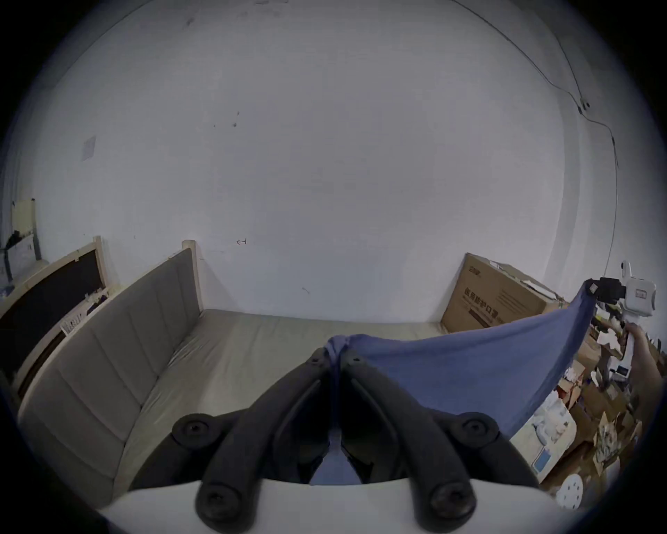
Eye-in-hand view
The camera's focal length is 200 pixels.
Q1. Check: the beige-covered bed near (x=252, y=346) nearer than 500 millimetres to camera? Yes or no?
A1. no

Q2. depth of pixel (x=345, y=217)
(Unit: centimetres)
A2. 88.8 centimetres

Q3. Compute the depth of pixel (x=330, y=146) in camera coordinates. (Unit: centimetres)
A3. 75.9 centimetres

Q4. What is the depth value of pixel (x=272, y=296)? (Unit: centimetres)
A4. 99.5 centimetres

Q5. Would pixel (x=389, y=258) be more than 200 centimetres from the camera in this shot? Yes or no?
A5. no

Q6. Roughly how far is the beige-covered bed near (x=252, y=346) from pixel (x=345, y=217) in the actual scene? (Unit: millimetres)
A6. 719 millimetres

